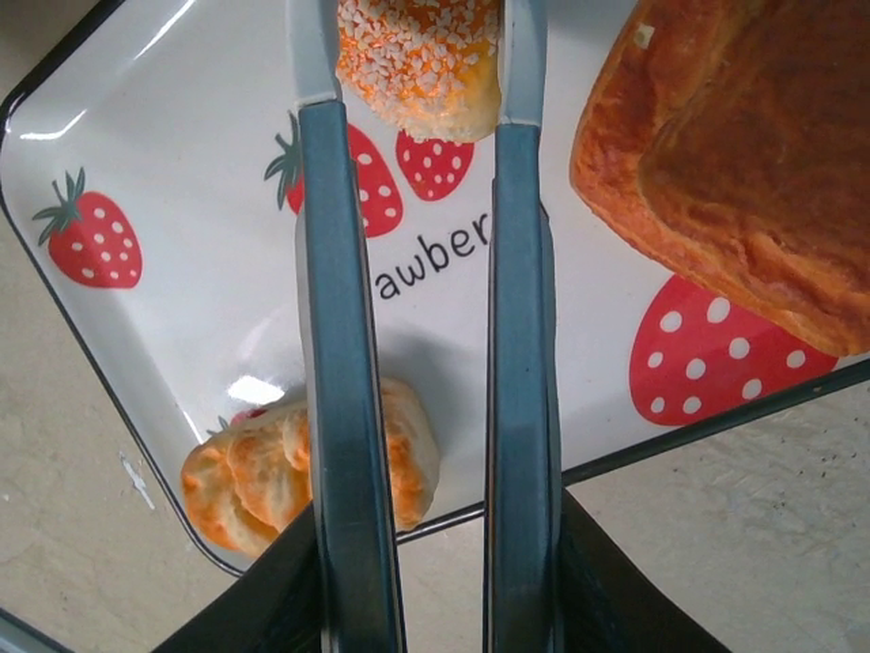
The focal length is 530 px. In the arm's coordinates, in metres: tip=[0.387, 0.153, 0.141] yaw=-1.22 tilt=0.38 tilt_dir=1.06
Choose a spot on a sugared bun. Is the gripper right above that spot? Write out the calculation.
Sugared bun: at (418, 57)
Spot straight below the gripper: (443, 505)
Offset right in the picture ≈ -0.017 m
Offset up in the picture ≈ 0.087 m
Picture right, in the arm's axes = (cos(yaw), sin(yaw)) = (cos(-1.22), sin(-1.22)) = (0.344, -0.939)
Picture up, in the arm's axes = (-sin(yaw), cos(yaw)) = (0.939, 0.344)
Move = offset right × picture right + offset up × picture up = -0.017 × (0.344, -0.939) + 0.087 × (0.939, 0.344) = (0.076, 0.046) m
New position = tip + move = (0.387, 0.153) + (0.076, 0.046) = (0.463, 0.199) m
Length of the move = √(0.076² + 0.046²) = 0.089 m
Lined up (within 0.02 m)? 0.089 ≥ 0.02, so no
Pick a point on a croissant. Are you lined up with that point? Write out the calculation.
Croissant: at (246, 479)
Spot straight below the gripper: (443, 505)
Offset right in the picture ≈ -0.104 m
Offset up in the picture ≈ -0.051 m, after correcting for the viewing angle (in raw pixels, the point is above the landing spot)
Picture right, in the arm's axes = (cos(yaw), sin(yaw)) = (cos(-1.22), sin(-1.22)) = (0.344, -0.939)
Picture up, in the arm's axes = (-sin(yaw), cos(yaw)) = (0.939, 0.344)
Move = offset right × picture right + offset up × picture up = -0.104 × (0.344, -0.939) + (-0.051) × (0.939, 0.344) = (-0.084, 0.080) m
New position = tip + move = (0.387, 0.153) + (-0.084, 0.080) = (0.303, 0.233) m
Length of the move = √((-0.084)² + 0.080²) = 0.116 m
Lined up (within 0.02 m)? 0.116 ≥ 0.02, so no
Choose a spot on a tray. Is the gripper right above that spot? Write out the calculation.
Tray: at (158, 105)
Spot straight below the gripper: (443, 505)
Offset right in the picture ≈ -0.167 m
Offset up in the picture ≈ 0.103 m
Picture right, in the arm's axes = (cos(yaw), sin(yaw)) = (cos(-1.22), sin(-1.22)) = (0.344, -0.939)
Picture up, in the arm's axes = (-sin(yaw), cos(yaw)) = (0.939, 0.344)
Move = offset right × picture right + offset up × picture up = -0.167 × (0.344, -0.939) + 0.103 × (0.939, 0.344) = (0.039, 0.192) m
New position = tip + move = (0.387, 0.153) + (0.039, 0.192) = (0.426, 0.345) m
Length of the move = √(0.039² + 0.192²) = 0.196 m
Lined up (within 0.02 m)? 0.196 ≥ 0.02, so no
